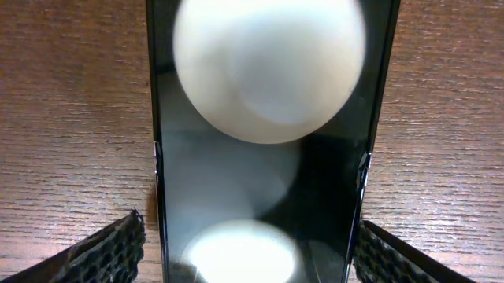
Which ways, and how much each, should the gripper shift so its fingertips land on the phone?
right by 0.4cm; up by 1.2cm; forward by 0.3cm
